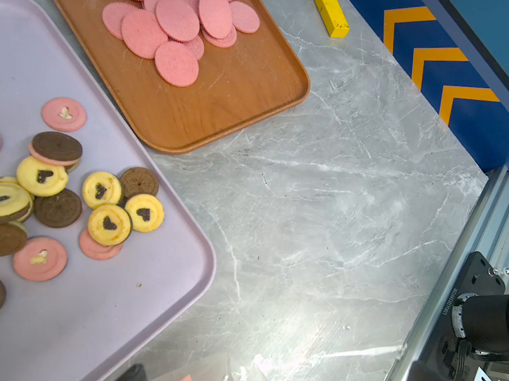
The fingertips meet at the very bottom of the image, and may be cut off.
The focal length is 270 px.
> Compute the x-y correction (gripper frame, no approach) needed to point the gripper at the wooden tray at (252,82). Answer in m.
left by 0.032, then up by 0.089
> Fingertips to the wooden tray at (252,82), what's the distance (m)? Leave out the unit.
0.308
